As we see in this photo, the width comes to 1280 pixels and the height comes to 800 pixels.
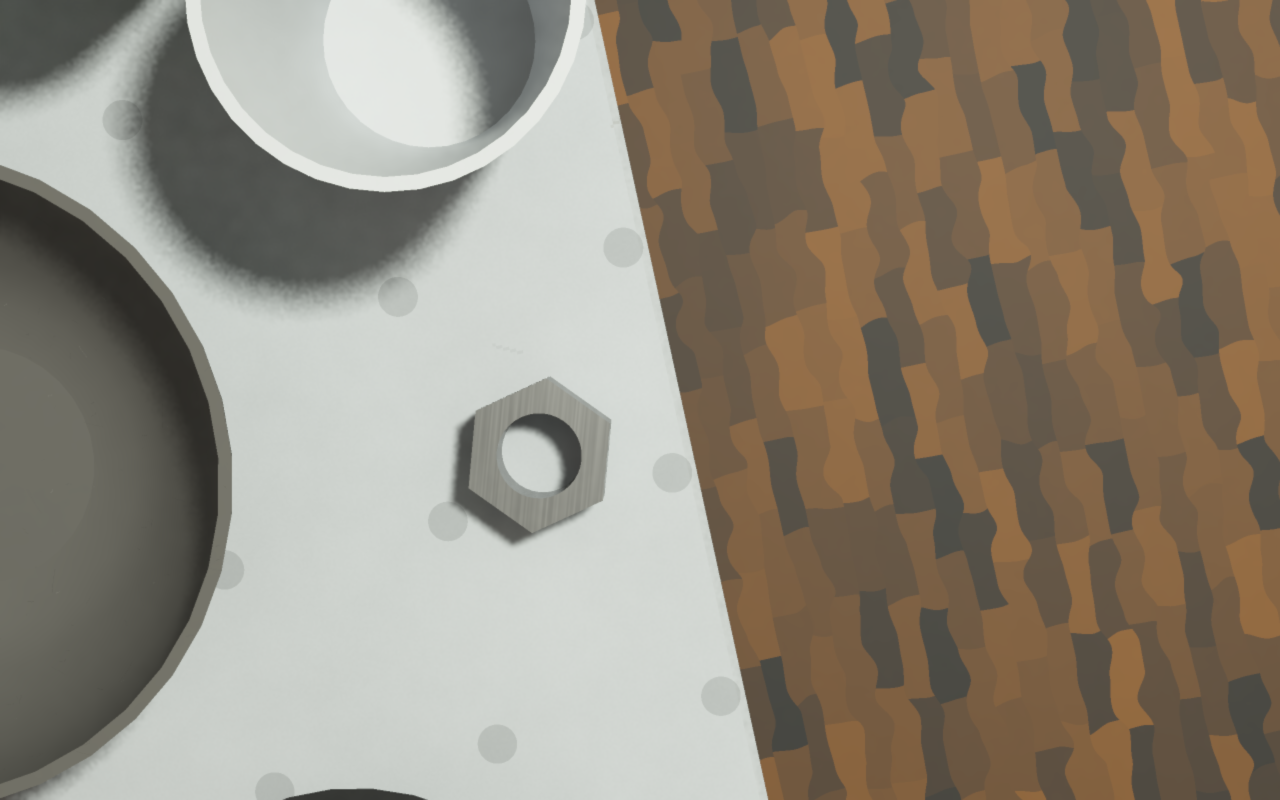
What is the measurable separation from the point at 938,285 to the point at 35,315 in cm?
84.0

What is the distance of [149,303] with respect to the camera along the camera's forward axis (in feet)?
1.57

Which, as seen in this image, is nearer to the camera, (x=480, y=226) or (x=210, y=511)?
(x=210, y=511)

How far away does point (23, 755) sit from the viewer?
47.4 cm

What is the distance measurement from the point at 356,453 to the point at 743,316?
30.74 inches

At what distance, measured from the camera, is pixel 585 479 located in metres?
0.49

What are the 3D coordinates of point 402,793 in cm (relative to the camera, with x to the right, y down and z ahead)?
(-5.8, 9.7, 51.2)

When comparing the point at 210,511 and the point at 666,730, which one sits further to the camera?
the point at 666,730

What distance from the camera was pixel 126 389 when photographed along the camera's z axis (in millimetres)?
504

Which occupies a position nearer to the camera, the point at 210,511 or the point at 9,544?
the point at 210,511

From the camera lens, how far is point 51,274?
0.50m

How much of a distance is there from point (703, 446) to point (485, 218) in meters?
0.78

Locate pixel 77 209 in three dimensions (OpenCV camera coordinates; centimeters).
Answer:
(-12.3, -4.2, 45.6)

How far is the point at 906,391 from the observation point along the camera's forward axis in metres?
1.28

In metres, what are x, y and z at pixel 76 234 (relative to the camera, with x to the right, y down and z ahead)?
(-0.128, -0.038, 0.475)

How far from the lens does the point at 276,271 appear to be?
51.1 cm

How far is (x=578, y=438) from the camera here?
0.49 meters

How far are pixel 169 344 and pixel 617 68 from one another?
0.82 meters

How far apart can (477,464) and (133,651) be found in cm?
9.1

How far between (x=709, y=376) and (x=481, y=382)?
2.539 ft

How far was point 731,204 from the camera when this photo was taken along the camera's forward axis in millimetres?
1277
